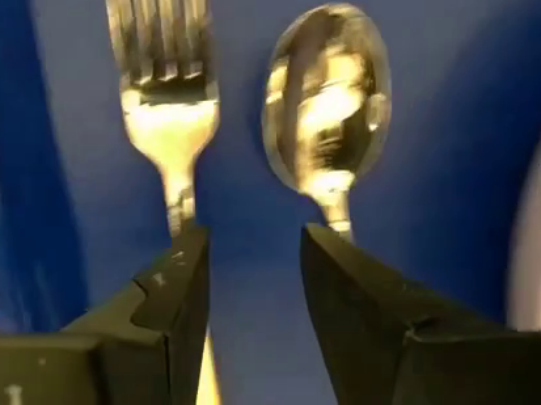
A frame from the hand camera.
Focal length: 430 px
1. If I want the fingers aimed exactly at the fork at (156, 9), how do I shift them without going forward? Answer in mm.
27 mm left / 58 mm up
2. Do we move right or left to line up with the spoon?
Right
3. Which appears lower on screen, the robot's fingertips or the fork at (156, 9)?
The robot's fingertips
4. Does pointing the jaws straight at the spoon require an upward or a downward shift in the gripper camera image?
Up
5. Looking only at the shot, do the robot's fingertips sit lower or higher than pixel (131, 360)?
Higher
